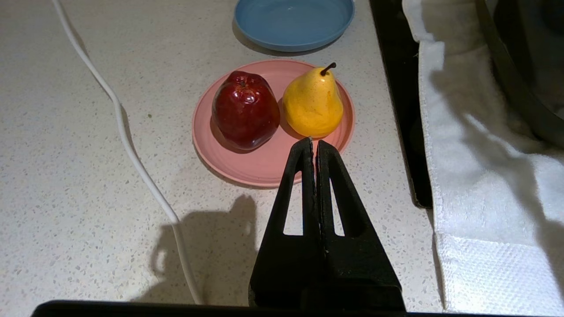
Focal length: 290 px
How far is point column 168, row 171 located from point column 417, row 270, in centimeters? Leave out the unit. 28.5
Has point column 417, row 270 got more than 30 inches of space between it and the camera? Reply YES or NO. NO
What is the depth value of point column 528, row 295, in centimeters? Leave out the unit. 24.6
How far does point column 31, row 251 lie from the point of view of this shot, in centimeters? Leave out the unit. 29.3
